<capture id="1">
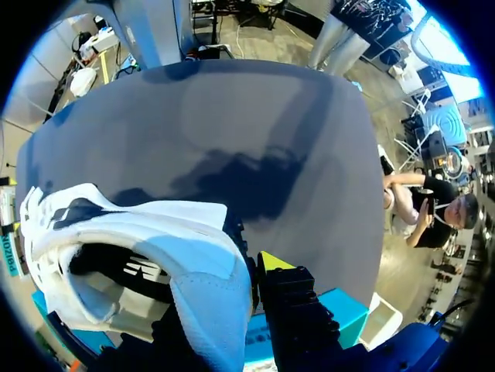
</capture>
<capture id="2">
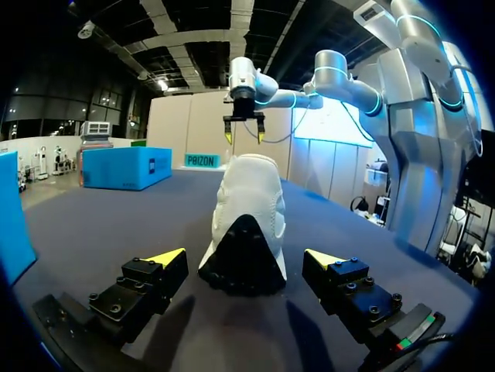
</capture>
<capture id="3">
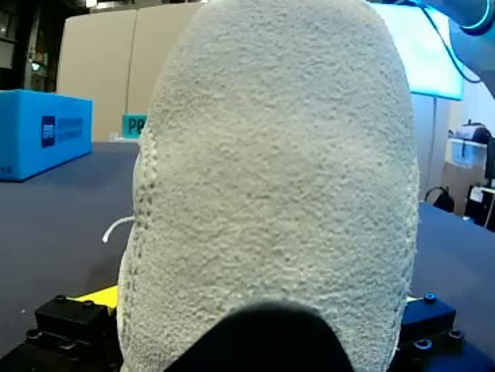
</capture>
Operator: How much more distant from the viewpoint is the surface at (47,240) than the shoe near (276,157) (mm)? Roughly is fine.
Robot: Roughly 143 mm.
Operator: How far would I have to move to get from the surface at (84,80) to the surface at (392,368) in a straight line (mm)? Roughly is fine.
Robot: Estimated: 2806 mm.
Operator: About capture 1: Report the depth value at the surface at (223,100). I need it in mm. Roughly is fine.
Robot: Its depth is about 317 mm.
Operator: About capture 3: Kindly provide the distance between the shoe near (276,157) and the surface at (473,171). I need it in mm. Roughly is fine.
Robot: Estimated: 3004 mm.
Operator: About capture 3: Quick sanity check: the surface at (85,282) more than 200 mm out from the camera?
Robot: No
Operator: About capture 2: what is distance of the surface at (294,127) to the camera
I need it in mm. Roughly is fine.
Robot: 2089 mm or so.
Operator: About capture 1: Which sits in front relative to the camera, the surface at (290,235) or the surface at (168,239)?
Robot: It looks like the surface at (168,239) is nearer.
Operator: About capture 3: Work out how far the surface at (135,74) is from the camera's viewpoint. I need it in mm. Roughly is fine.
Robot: Estimated at 2192 mm.
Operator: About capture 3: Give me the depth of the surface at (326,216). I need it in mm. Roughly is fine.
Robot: Looks like 48 mm.
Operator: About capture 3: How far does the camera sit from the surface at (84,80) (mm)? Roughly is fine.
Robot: Looks like 2173 mm.
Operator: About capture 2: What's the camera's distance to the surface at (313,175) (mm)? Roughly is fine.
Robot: Close to 2330 mm.
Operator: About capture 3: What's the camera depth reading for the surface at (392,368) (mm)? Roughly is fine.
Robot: I'd say 61 mm.
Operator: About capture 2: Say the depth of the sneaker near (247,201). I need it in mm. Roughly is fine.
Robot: 123 mm, roughly.
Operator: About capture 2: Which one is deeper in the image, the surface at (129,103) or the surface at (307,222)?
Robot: It's the surface at (129,103).
